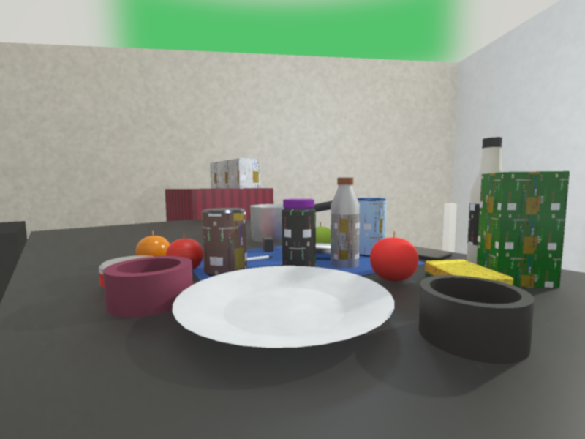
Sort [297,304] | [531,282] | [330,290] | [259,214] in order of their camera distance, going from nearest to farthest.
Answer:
[297,304]
[330,290]
[531,282]
[259,214]

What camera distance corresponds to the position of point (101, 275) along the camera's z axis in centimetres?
44.3

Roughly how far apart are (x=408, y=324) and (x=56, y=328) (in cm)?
37.4

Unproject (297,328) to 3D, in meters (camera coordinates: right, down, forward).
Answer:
(0.006, 0.110, 0.307)

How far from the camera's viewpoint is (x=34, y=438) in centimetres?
18.0

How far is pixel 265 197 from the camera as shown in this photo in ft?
6.020

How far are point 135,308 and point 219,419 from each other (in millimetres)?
206

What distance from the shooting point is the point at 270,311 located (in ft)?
1.151

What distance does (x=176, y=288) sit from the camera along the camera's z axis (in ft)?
1.219

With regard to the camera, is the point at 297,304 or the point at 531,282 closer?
the point at 297,304

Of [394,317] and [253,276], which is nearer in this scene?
[394,317]

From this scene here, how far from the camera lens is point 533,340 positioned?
0.950 ft

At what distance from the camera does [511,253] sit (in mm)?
439

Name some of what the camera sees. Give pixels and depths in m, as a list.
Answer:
- jar (298, 233): 0.513 m
- can (371, 223): 0.624 m

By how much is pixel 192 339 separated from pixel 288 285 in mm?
169

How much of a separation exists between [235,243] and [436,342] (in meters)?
0.323

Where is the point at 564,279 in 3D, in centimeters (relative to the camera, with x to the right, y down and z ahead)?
(42.5, 9.4, 47.5)

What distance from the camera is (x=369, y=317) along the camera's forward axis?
307 millimetres
